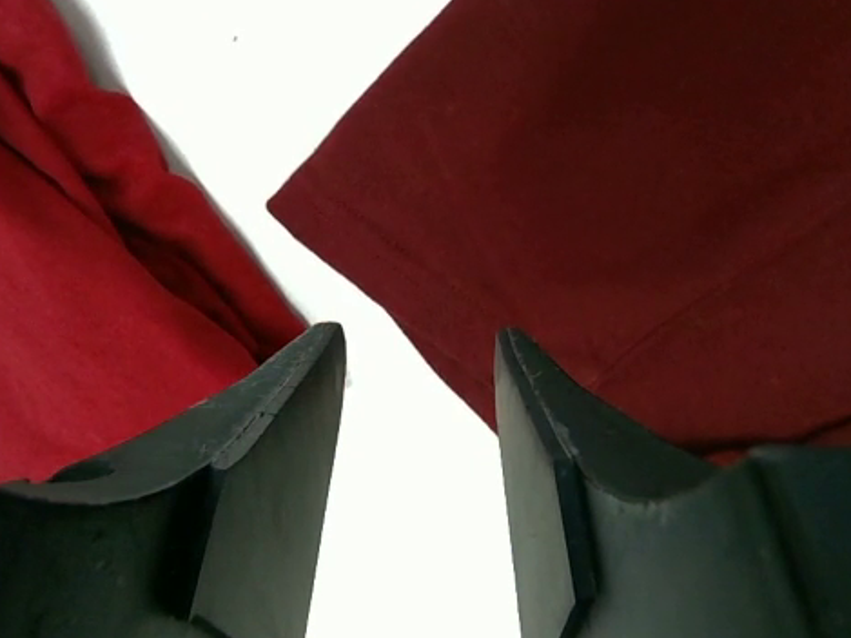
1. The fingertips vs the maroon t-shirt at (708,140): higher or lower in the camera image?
lower
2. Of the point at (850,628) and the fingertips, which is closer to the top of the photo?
the fingertips
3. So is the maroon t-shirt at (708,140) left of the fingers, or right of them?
right
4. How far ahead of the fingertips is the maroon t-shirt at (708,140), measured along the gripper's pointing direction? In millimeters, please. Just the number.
64
